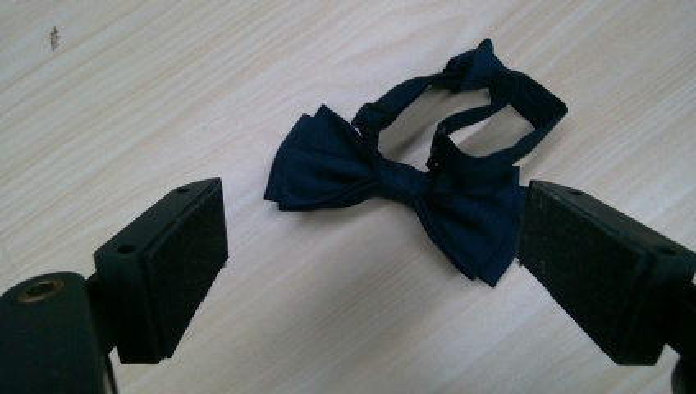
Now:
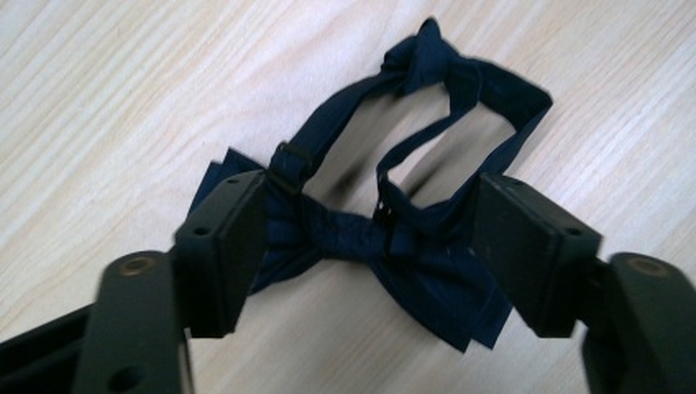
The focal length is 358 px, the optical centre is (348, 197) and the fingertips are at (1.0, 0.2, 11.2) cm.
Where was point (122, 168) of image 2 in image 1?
[232, 107]
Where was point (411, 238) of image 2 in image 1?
[450, 185]
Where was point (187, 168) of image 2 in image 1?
[283, 116]
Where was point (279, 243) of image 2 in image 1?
[348, 174]
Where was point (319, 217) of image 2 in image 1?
[383, 161]
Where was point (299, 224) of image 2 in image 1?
[368, 161]
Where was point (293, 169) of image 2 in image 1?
[375, 119]
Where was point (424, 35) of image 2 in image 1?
[481, 50]
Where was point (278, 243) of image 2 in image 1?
[346, 174]
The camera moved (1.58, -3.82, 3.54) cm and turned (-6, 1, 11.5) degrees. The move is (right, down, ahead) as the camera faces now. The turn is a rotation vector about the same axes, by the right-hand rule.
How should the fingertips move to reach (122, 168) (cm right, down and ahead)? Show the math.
Match in image 1: (232, 107)
Lens distortion: small
With the camera's turn undone = (232, 107) rotated by (6, -1, -11.5) degrees = (202, 92)
Parallax in x = 202 - 122 = 80 px
Pixels from centre = 202 - 348 = -146 px
Depth = (focal length * move right - pixels from centre * move ahead) / parallax = (358 * 1.58 - (-146) * 3.54) / 80 = (565.64 - (-516.84)) / 80 = 1082.48 / 80 = 13.5 cm
Right of the camera = (x - centre x) * depth / focal length = (122 - 348) * 13.5 / 358 = -8.5 cm
Down from the camera = (y - centre y) * depth / focal length = (168 - 197) * 13.5 / 358 = -1.1 cm
From the fingertips = (right, down, depth) - fingertips = (-8.5, -1.1, 13.5) - (1.0, 0.2, 11.2) = (-9.5, -1.3, 2.3) cm
Between the fingers? no
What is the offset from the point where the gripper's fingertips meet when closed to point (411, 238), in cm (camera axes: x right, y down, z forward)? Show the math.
Match in image 1: (450, 185)
Lens distortion: small
With the camera's turn undone = (450, 185) rotated by (6, -1, -11.5) degrees = (436, 128)
Parallax in y = 128 - 238 = -110 px
Pixels from centre = 128 - 197 = -69 px
Depth = (focal length * move down - pixels from centre * move ahead) / parallax = (358 * (-3.82) - (-69) * 3.54) / (-110) = (-1367.56 - (-244.26)) / (-110) = -1123.3 / (-110) = 10.2 cm
Right of the camera = (x - centre x) * depth / focal length = (411 - 348) * 10.2 / 358 = 1.8 cm
Down from the camera = (y - centre y) * depth / focal length = (238 - 197) * 10.2 / 358 = 1.2 cm
From the fingertips = (right, down, depth) - fingertips = (1.8, 1.2, 10.2) - (1.0, 0.2, 11.2) = (0.8, 1.0, -1.0) cm
Between the fingers? yes
